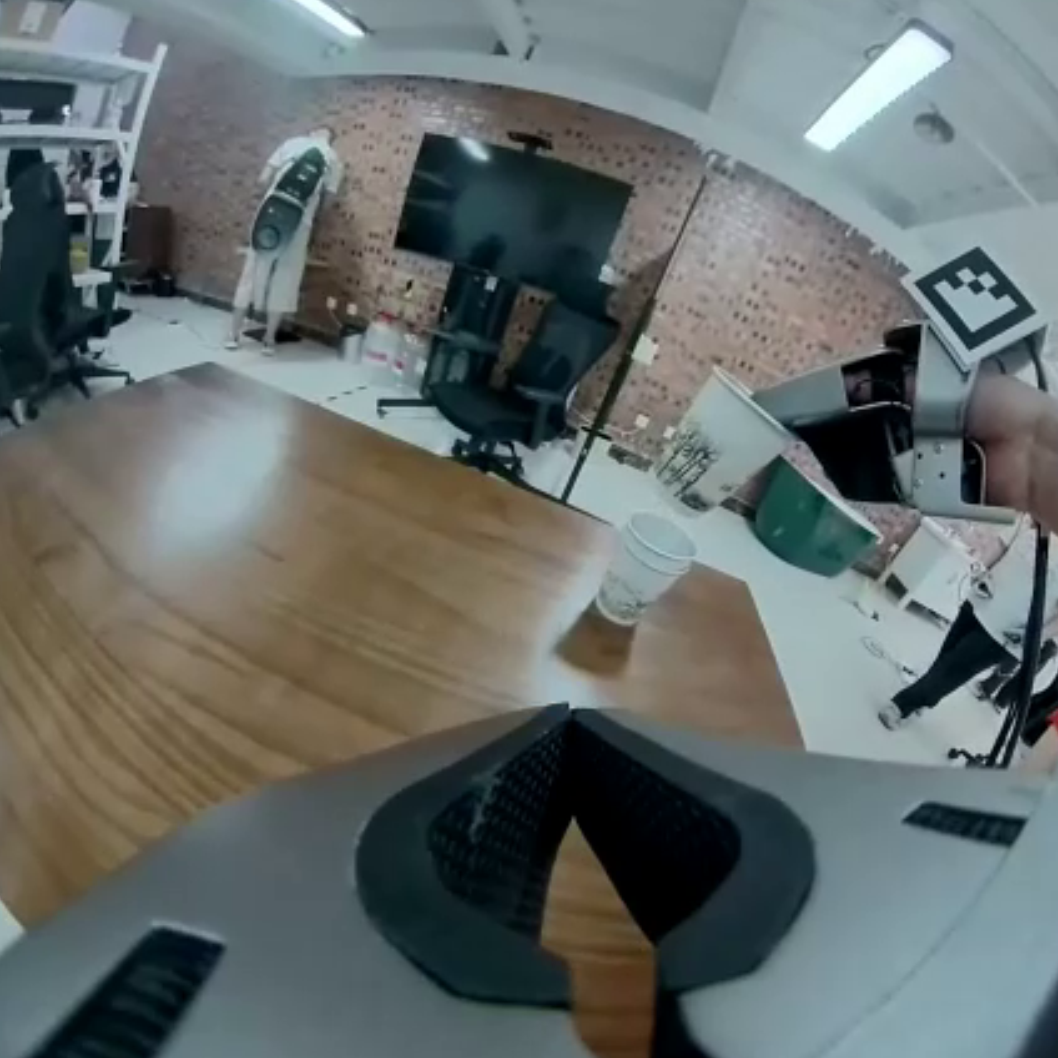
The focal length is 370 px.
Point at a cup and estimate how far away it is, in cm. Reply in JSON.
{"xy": [657, 550], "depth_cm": 33.1}
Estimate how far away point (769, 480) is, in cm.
279.1
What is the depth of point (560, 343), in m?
1.72
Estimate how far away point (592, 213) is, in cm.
166.0
